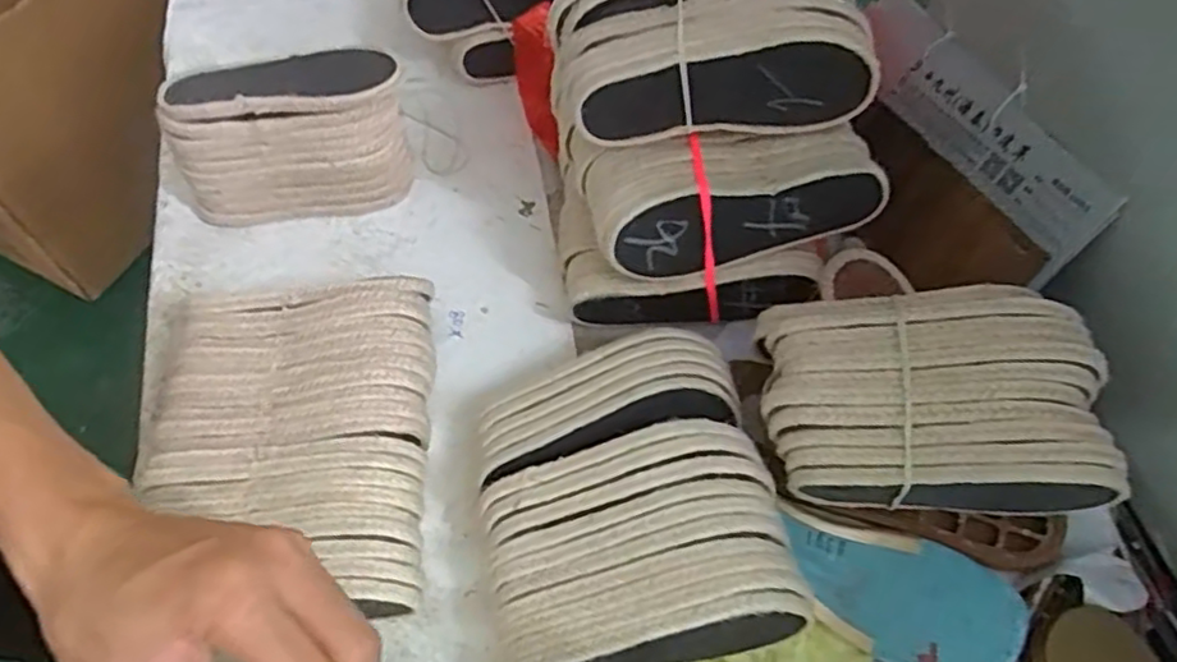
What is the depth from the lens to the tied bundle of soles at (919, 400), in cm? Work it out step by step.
Edge pixels: (761, 409), (1107, 379)
Actual size across the view ≈ 19.9 cm
Apparent size = √((1107 - 761)² + (409 - 379)²) = 347 px
Focal length ≈ 770 px
Distance from the camera = focal length × actual size / apparent size = 770 × 19.9 / 347 = 44.2 cm
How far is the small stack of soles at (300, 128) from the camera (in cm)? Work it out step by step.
Edge pixels: (172, 156), (402, 123)
Actual size across the view ≈ 18.0 cm
Apparent size = √((402 - 172)² + (156 - 123)²) = 232 px
Distance from the camera = focal length × actual size / apparent size = 770 × 18.0 / 232 = 59.7 cm
